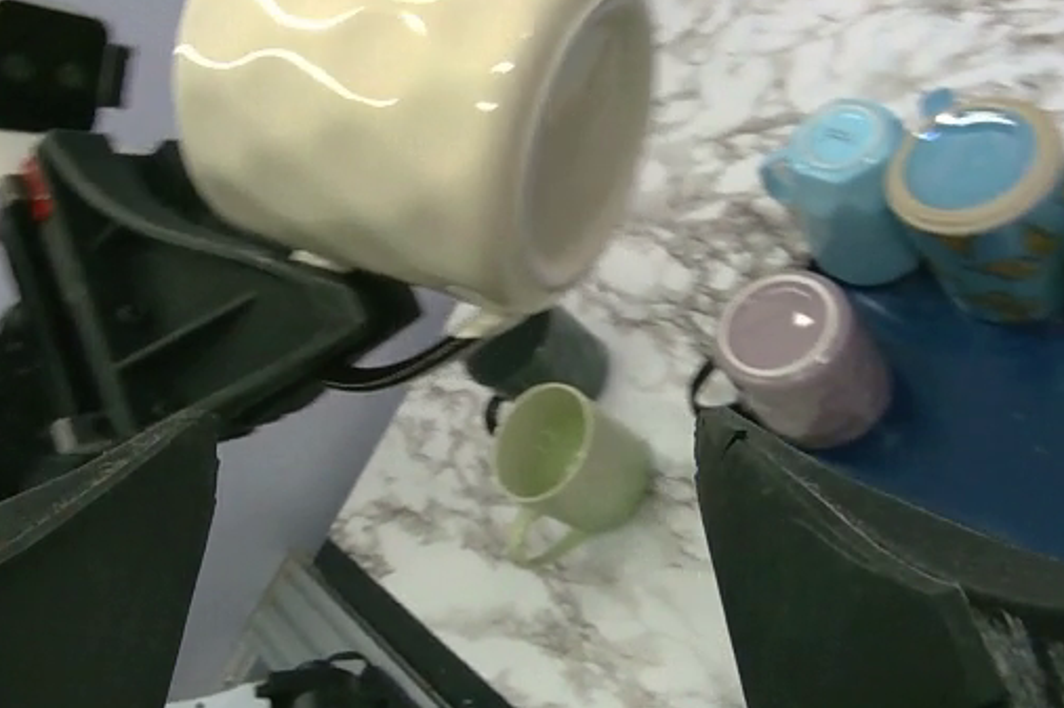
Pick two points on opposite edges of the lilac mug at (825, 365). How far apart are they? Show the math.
True size ≈ 11.1 cm
Edges: (720, 327), (890, 389)
Size in the image = √((890 − 720)² + (389 − 327)²) = 181 px
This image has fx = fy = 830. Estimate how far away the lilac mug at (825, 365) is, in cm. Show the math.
Depth = focal length × true size ÷ size in the image = 830 × 11.1 ÷ 181 = 50.9 cm
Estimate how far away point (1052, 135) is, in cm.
40.8
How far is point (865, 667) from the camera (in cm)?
8.1
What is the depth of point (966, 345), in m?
0.500
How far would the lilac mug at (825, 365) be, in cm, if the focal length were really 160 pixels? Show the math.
Depth = focal length × true size ÷ size in the image = 160 × 11.1 ÷ 181 = 9.8 cm
